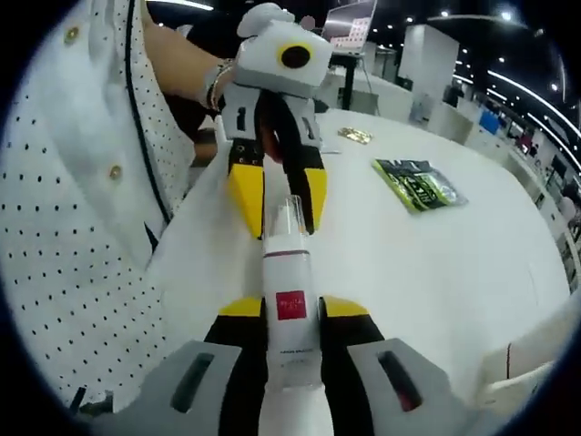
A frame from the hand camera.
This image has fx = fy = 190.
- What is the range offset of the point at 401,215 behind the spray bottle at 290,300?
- The point at 401,215 sits 10.4 centimeters further back.
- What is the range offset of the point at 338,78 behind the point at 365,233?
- The point at 338,78 sits 118.7 centimeters further back.
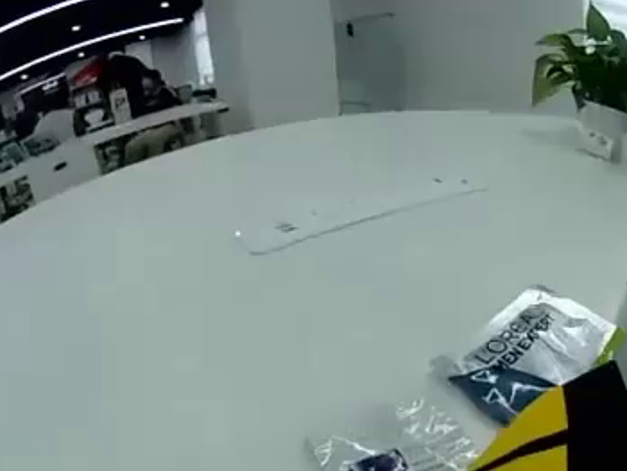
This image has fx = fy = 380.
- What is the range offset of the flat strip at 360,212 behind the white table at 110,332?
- The flat strip at 360,212 sits 13.4 centimeters further back.
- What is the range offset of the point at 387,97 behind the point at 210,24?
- The point at 387,97 sits 46.4 centimeters further back.
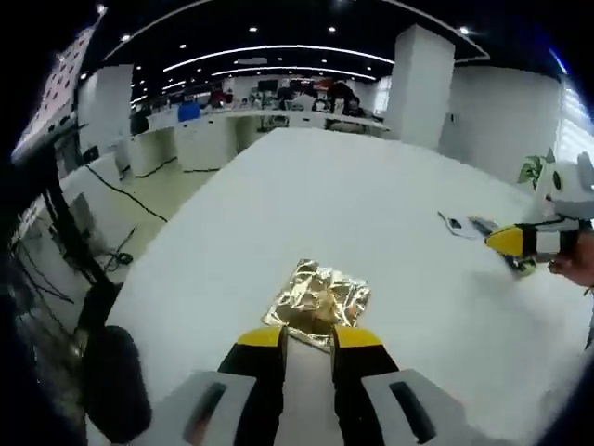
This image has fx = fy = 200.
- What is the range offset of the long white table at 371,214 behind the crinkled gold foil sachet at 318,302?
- The long white table at 371,214 sits 11.0 centimeters further back.
